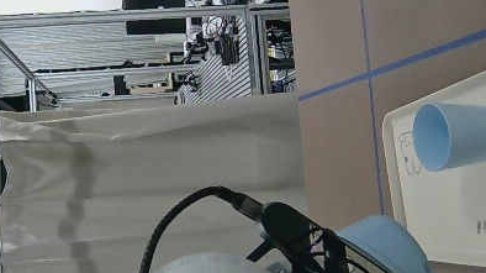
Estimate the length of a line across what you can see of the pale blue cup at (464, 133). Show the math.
True span ≈ 6.5 cm
Opposite edges: (464, 105), (464, 164)
Apparent span = 164 - 105 = 59 px
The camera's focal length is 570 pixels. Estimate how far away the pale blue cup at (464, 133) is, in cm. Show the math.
Distance from the camera = focal length · true span / apparent span = 570 · 6.5 / 59 = 62.8 cm
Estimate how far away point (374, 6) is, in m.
0.937
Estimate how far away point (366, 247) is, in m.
0.489
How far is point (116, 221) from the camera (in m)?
1.871
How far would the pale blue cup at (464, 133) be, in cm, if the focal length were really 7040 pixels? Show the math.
Distance from the camera = focal length · true span / apparent span = 7040 · 6.5 / 59 = 775.6 cm
